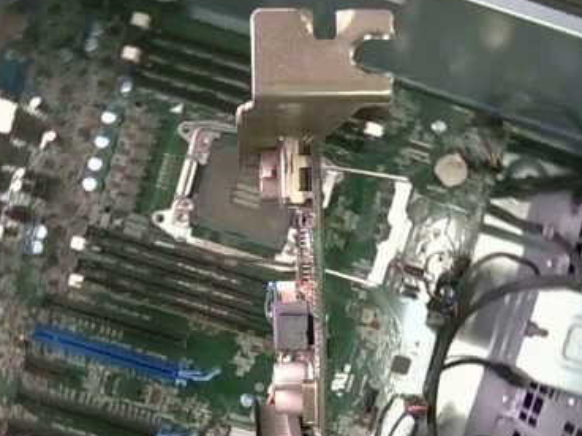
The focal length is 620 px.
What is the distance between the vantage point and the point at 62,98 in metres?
0.38

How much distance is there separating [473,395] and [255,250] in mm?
170

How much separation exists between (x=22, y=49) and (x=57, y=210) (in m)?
0.10

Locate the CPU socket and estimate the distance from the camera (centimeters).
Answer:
[228, 185], 37.8 centimeters

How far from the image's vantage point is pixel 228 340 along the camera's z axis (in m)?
0.37

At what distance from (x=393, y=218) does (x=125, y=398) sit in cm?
19.3

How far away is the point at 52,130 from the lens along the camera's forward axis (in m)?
0.37

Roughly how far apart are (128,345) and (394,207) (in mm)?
177

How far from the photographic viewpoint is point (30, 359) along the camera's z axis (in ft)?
1.20

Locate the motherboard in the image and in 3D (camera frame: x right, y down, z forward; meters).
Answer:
(97, 240), at (-0.116, 0.014, 0.370)

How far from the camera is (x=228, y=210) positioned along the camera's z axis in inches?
14.85

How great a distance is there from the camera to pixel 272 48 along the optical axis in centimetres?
11.7

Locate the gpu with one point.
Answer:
(298,359)

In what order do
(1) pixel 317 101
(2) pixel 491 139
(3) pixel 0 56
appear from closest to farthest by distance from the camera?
1. (1) pixel 317 101
2. (3) pixel 0 56
3. (2) pixel 491 139

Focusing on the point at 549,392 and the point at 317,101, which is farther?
the point at 549,392

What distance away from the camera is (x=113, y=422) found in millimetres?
366

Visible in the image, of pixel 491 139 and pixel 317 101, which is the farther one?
pixel 491 139

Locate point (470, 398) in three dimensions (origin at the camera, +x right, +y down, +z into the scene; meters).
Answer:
(0.116, 0.117, 0.396)

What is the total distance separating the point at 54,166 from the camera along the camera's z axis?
1.225 ft

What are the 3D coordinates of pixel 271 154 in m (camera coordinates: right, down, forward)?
(-0.005, -0.015, 0.148)
